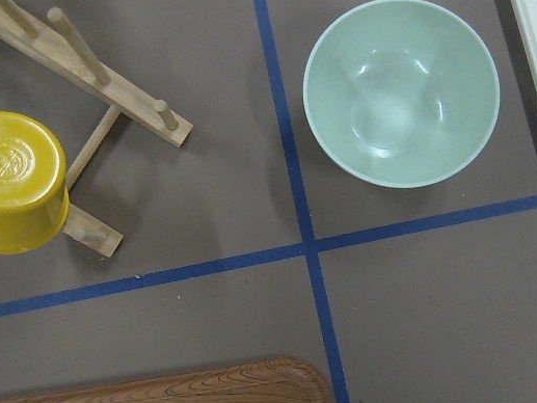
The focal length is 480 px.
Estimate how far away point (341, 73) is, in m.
0.36
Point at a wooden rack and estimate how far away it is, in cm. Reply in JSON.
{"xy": [111, 79], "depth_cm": 35.6}
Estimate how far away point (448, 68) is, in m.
0.35
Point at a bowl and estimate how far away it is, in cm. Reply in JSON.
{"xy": [402, 91], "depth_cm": 37.2}
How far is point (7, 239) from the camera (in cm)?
30.8
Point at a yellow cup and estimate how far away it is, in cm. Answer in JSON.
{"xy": [1, 181], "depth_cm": 27.6}
